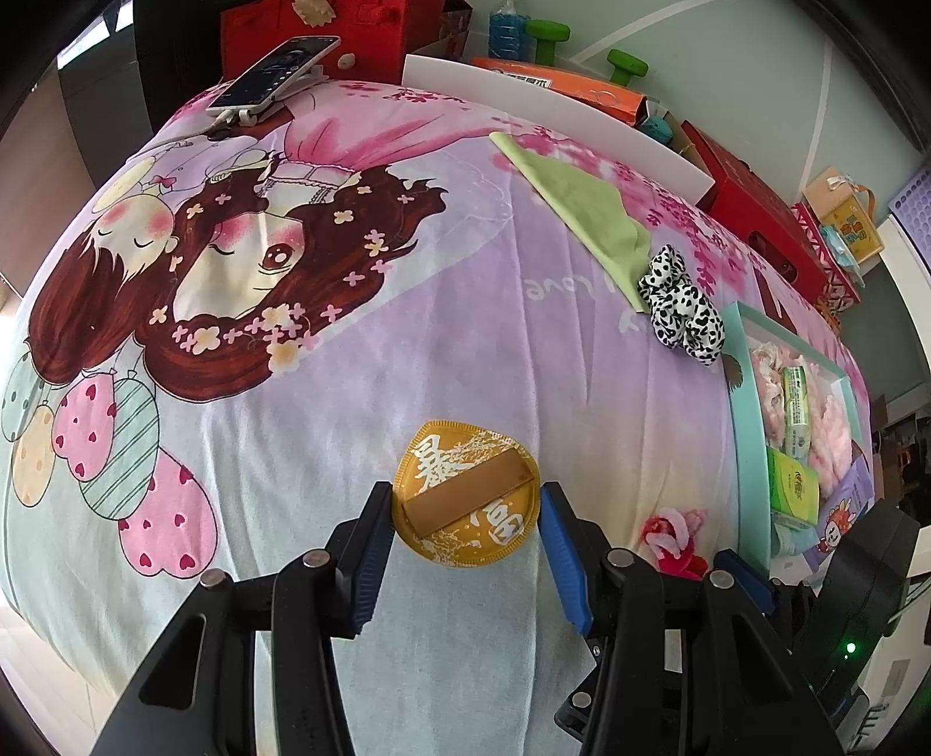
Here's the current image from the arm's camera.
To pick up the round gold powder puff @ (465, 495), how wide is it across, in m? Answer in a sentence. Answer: In reality, the round gold powder puff @ (465, 495) is 0.050 metres wide.
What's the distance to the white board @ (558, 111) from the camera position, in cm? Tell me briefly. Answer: The white board @ (558, 111) sits 29.9 centimetres from the camera.
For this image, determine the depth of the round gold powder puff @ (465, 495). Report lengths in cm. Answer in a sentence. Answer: In this image, the depth of the round gold powder puff @ (465, 495) is roughly 11.3 centimetres.
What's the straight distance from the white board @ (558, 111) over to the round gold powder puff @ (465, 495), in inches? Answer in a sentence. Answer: A straight line from the white board @ (558, 111) to the round gold powder puff @ (465, 495) would be 16.6 inches long.
